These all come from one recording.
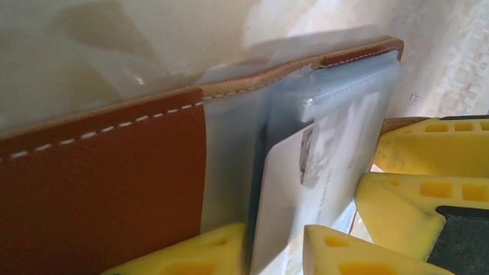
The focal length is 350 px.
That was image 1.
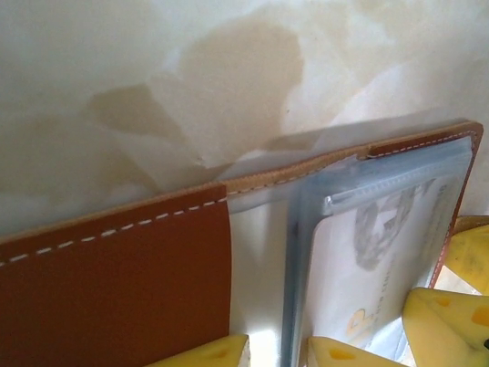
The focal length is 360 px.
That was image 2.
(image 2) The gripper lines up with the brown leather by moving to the left.
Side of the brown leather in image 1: left.
